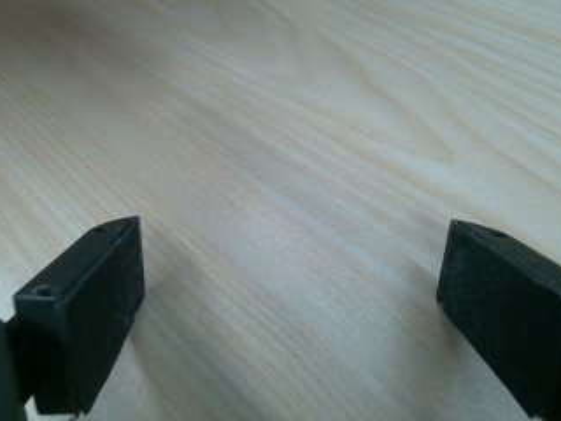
Which has the lower depth value, the surface at (349, 118) or the surface at (48, 388)? I'd say the surface at (48, 388).
From where this photo was taken, how far away is the surface at (542, 85), in inches? Estimated at 5.7 inches.
When you look at this picture and think about how far things are from the camera, which would you say is nearer, the surface at (265, 404) or the surface at (428, 113)? It's the surface at (265, 404).
how far apart the surface at (349, 118) and the surface at (48, 388)
(in inches) 4.5 inches or so.
How far from the camera would you say the surface at (181, 118) is, in inches? Depth: 5.1 inches.
Work out how far the surface at (156, 371) is from the camera's viewpoint. (in inches) Around 3.6 inches.
